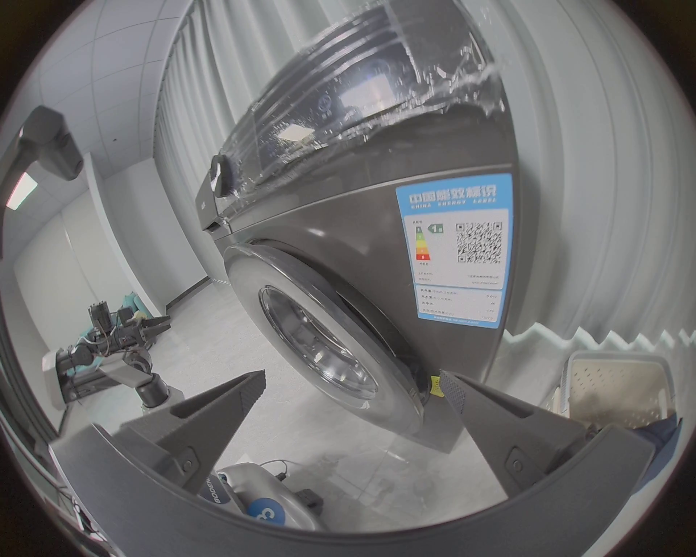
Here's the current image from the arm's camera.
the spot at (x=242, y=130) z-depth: 152 mm
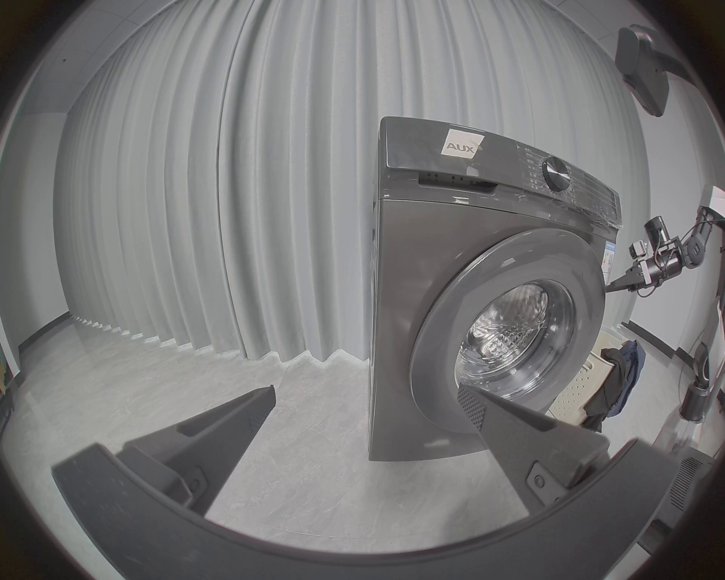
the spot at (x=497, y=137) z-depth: 212 mm
